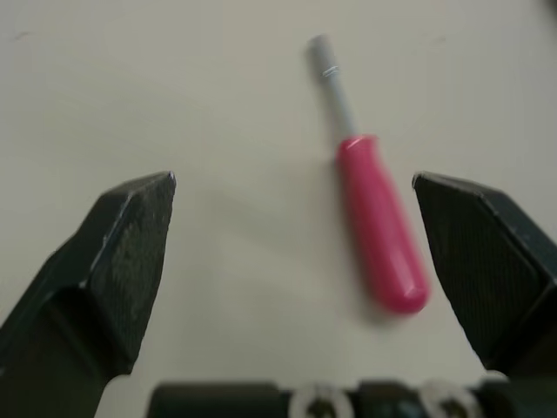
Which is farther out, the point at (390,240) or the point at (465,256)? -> Of the point at (390,240) and the point at (465,256), the more remote from the camera is the point at (390,240).
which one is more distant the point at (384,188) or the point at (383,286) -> When the point at (384,188) and the point at (383,286) are compared by camera distance, the farther is the point at (384,188).
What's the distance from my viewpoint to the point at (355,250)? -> The distance from the camera to the point at (355,250) comes out to 16.3 cm.
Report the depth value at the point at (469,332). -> The depth of the point at (469,332) is 7.2 cm.
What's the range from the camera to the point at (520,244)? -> Seen from the camera, the point at (520,244) lies at a depth of 5.9 cm.
